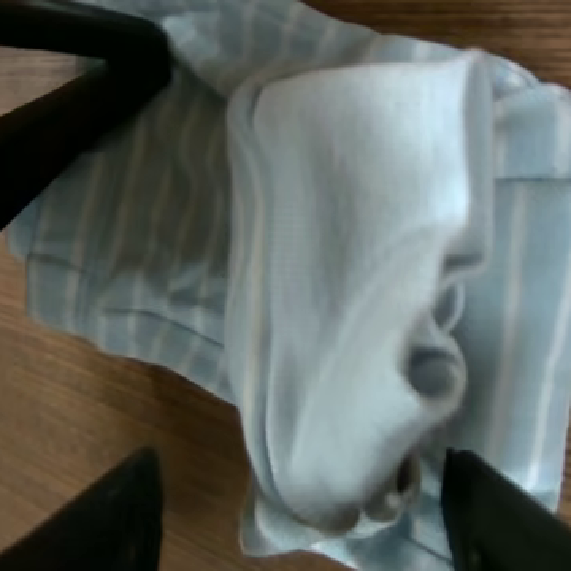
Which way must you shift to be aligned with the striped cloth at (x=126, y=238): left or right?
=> left
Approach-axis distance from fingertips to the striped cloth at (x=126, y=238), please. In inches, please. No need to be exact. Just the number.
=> 3
